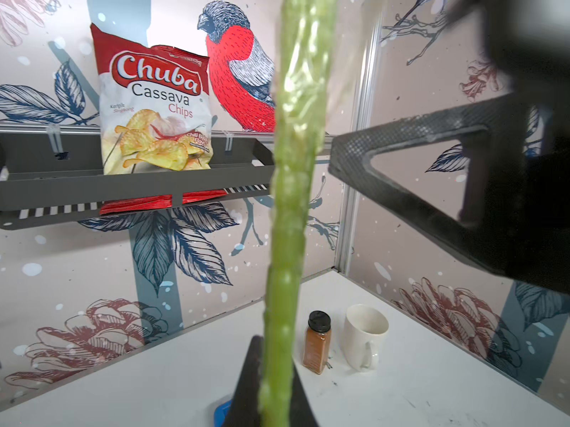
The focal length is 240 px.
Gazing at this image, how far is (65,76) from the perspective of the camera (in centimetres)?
35.1

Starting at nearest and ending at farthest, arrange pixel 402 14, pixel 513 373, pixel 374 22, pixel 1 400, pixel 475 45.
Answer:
pixel 1 400 → pixel 475 45 → pixel 513 373 → pixel 402 14 → pixel 374 22

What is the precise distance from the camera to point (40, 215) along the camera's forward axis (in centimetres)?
26.3

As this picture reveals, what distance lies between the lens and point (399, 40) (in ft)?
2.146

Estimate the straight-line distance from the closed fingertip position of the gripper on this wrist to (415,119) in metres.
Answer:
0.101

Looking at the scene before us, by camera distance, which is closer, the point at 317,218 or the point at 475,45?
the point at 475,45

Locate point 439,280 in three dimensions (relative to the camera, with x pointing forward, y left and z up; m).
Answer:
(0.673, -0.406, -0.167)

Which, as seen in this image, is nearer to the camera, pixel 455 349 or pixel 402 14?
pixel 455 349

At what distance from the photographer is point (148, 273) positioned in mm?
511

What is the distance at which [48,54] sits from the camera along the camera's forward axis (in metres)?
0.334

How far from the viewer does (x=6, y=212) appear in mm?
248

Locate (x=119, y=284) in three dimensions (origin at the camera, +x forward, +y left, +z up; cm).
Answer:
(47.9, 34.6, -13.9)

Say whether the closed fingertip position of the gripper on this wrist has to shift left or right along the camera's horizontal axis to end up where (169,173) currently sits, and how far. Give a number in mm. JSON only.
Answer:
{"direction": "left", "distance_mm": 156}

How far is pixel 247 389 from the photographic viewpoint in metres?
0.068

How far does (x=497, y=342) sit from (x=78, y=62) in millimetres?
994

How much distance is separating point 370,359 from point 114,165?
53.4 cm

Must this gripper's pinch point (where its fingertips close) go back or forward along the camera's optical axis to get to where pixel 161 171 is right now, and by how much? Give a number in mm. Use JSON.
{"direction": "forward", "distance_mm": 229}

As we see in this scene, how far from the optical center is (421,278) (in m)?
0.707

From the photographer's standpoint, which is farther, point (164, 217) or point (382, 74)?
point (382, 74)

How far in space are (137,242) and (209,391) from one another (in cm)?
30.5

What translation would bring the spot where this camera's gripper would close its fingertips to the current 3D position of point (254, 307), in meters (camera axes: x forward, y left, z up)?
(0.555, 0.078, -0.189)

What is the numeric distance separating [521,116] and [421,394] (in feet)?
1.778

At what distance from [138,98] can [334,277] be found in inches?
28.14

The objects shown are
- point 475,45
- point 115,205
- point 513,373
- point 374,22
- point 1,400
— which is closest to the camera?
point 115,205

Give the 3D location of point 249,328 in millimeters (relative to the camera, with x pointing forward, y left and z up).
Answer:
(579, 88, -261)

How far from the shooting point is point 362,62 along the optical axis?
2.377ft

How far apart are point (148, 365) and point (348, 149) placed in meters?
0.565
